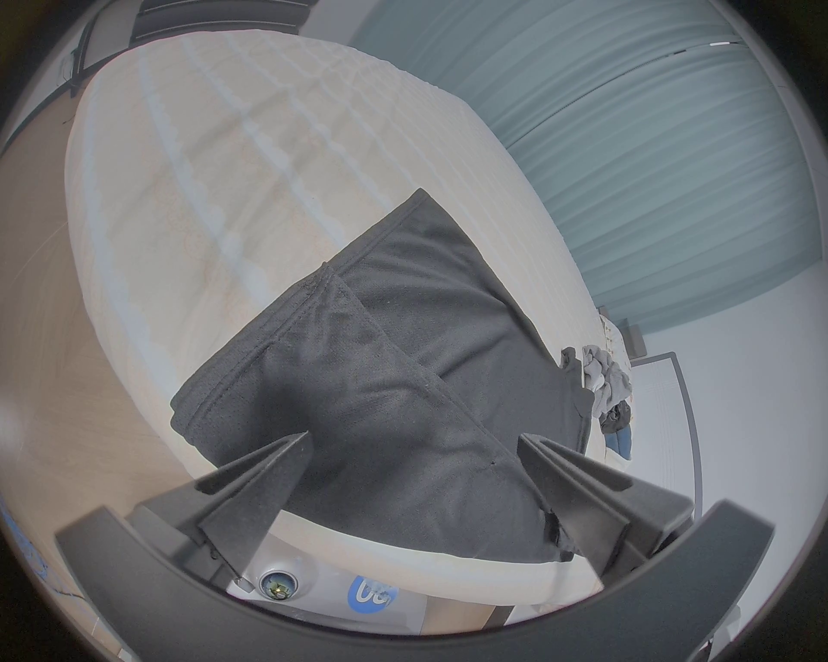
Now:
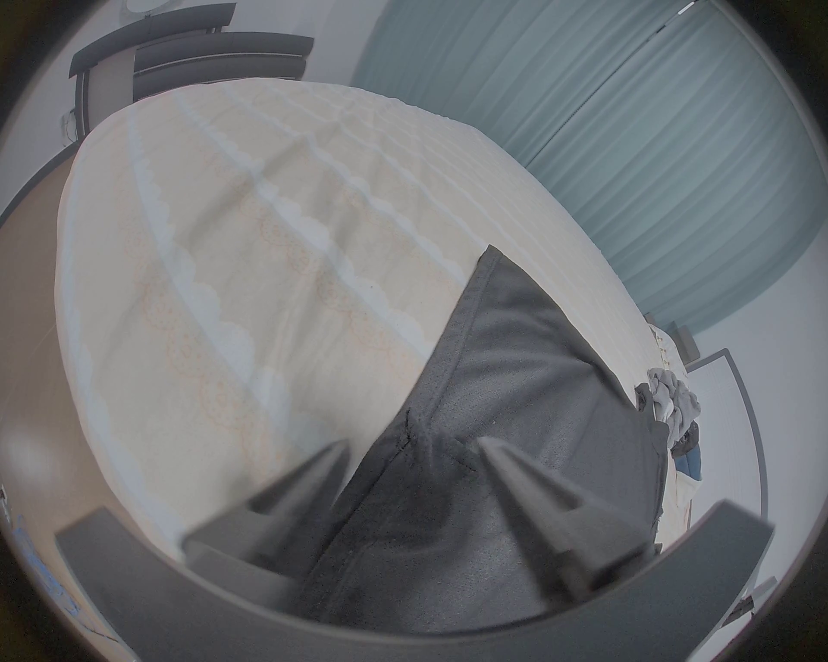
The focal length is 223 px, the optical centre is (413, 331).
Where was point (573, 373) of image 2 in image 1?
[482, 302]
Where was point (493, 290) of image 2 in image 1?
[414, 219]
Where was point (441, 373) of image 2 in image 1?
[350, 257]
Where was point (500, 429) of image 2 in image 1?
[394, 309]
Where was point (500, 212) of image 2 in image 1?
[451, 172]
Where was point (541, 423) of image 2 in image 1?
[435, 321]
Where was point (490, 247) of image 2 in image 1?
[420, 189]
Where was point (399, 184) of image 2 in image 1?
[357, 134]
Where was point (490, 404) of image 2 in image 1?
[387, 288]
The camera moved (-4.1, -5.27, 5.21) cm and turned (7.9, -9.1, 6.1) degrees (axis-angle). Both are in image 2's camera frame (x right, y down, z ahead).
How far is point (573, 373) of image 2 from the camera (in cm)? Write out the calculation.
Same point in image 1: (482, 302)
Lens distortion: too large to triangulate
Depth ≈ 18.9 cm
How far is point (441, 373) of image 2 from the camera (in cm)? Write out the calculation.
Same point in image 1: (350, 257)
Lens distortion: small
With the camera's turn undone = (350, 257) rotated by (-7.9, 9.1, -6.1) degrees = (383, 296)
Disparity in y = 296 - 373 = -77 px
Pixels from centre = 296 - 331 = -35 px
Depth = (focal length · move down - pixels from centre · move ahead) / disparity = (223 · (-5.27) - (-35) · 5.21) / (-77) = (-1175.21 - (-182.35)) / (-77) = -992.86 / (-77) = 12.9 cm
